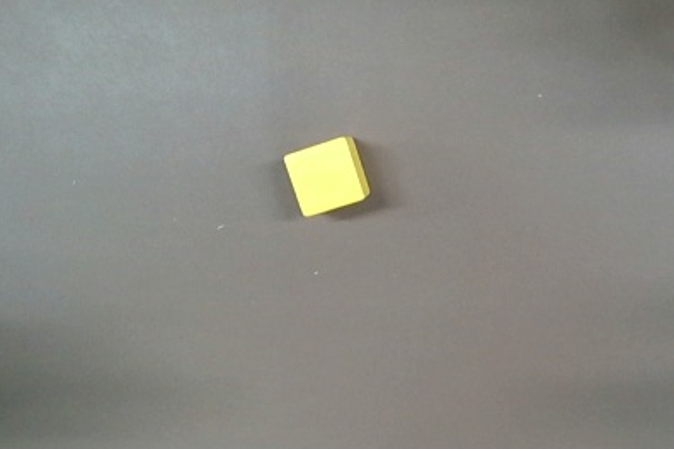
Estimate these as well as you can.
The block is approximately 5.6 cm in width.
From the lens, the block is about 49.8 cm away.
